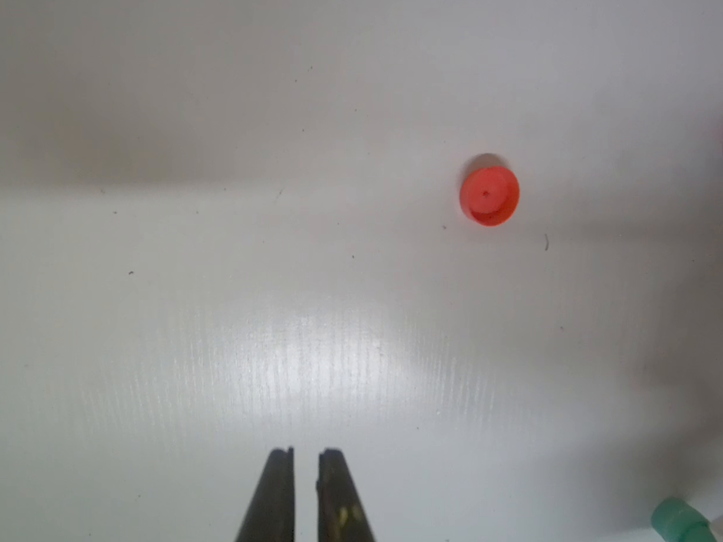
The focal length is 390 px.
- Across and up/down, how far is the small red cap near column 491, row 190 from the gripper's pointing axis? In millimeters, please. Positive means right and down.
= 88, -26
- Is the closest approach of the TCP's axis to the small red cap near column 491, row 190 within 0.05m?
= nope
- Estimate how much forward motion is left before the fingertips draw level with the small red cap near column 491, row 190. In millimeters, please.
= 117
